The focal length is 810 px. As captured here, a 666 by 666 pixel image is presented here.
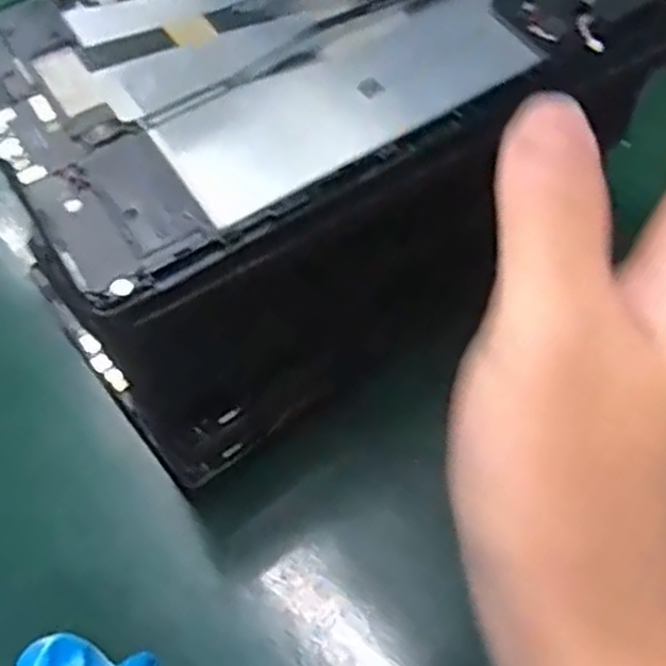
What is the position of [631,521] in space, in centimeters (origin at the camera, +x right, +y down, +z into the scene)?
(5.0, 3.2, 13.8)

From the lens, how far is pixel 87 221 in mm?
245

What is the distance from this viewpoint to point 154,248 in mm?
239

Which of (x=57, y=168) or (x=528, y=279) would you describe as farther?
(x=57, y=168)

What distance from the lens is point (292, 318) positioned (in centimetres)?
29.6

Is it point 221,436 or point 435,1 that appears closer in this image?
point 435,1

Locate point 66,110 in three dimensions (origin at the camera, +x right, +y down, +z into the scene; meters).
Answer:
(-0.091, -0.076, 0.271)

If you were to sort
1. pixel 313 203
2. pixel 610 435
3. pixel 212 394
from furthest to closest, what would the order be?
pixel 212 394 > pixel 313 203 > pixel 610 435

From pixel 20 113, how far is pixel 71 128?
0.022m

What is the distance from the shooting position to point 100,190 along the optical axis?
252 mm

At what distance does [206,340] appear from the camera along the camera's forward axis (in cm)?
27.9

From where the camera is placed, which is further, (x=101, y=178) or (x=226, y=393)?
(x=226, y=393)

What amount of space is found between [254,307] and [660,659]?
0.562 ft

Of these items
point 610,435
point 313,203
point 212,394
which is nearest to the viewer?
point 610,435

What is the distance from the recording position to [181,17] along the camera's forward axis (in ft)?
0.969

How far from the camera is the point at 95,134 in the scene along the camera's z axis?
0.264 m

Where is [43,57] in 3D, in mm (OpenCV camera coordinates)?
(-105, -100, 286)

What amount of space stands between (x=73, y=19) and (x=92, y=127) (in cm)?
6.2

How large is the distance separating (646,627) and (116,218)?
0.179 metres

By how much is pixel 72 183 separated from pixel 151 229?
3.5 centimetres

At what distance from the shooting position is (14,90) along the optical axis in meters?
0.277

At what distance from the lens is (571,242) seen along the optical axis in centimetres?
14.7
